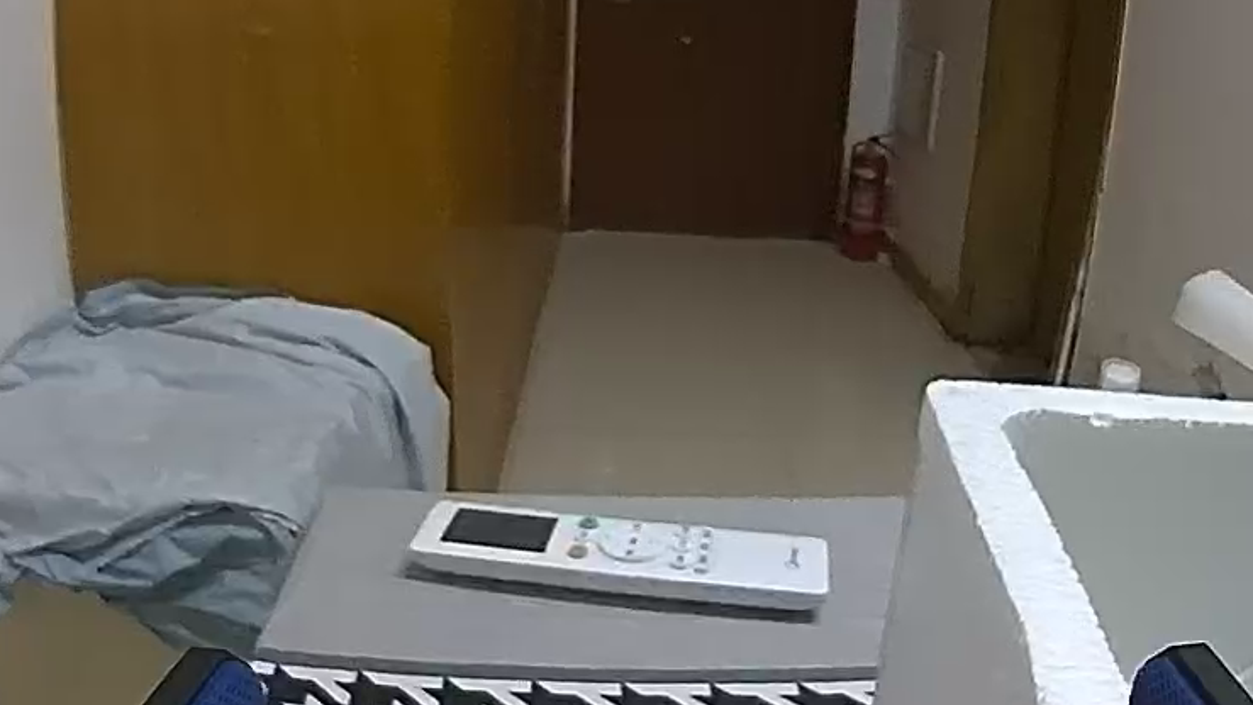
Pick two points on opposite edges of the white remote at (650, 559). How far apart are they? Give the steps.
Physical size ≈ 19.2 cm
Edge pixels: (416, 535), (825, 577)
Apparent size = √((825 − 416)² + (577 − 535)²) = 411 px
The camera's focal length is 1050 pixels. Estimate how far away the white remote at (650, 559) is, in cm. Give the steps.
Depth = focal length × physical size ÷ apparent size = 1050 × 19.2 ÷ 411 = 49.1 cm
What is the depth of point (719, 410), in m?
2.518
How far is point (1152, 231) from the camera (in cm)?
191.5
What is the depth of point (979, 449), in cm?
25.4
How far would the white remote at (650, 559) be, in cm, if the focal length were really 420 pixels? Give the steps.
Depth = focal length × physical size ÷ apparent size = 420 × 19.2 ÷ 411 = 19.6 cm
